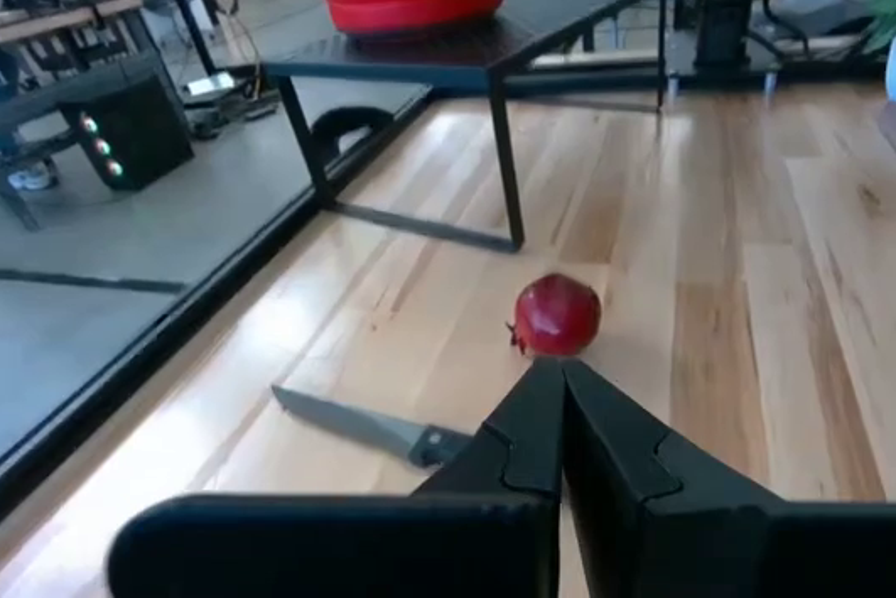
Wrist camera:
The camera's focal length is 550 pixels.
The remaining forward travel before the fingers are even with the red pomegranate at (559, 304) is 7.0 in.
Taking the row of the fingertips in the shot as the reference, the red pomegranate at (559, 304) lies above it.
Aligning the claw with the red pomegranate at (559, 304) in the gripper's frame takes 0.6 in right and 1.9 in down.
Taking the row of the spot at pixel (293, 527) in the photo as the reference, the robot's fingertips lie above it.
